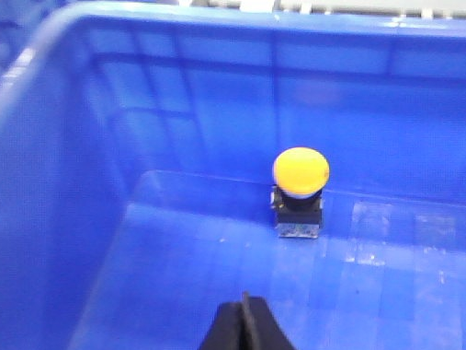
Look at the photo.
**Would a 3.5 in slot accommodate the yellow button at column 301, row 169 widthwise? Return a boolean.**
True

**In the actual world, the yellow button at column 301, row 169 is how far from the blue crate at column 107, row 181, in inches? Round it.**
6 in.

